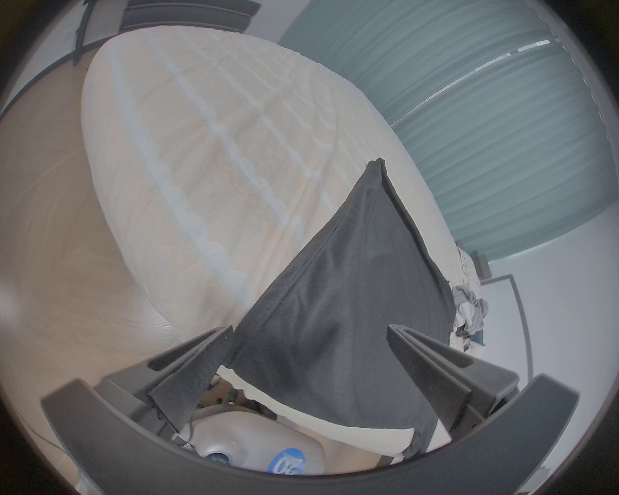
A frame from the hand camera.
Operator: Give the depth of the surface at x=435, y=184 relative to the camera. (in cm) A rough figure will do.
Robot: ~126 cm.
Operator: How far into the scene is the surface at x=220, y=337, counting from the camera in cm? A rough figure will do.
Robot: ~8 cm.
Operator: The surface at x=190, y=247 is it farther from camera than the surface at x=371, y=140? (Y/N)
Robot: N.
Operator: what is distance between the surface at x=220, y=337 and the surface at x=404, y=137
(in cm) A rough figure will do.
Robot: ~175 cm.
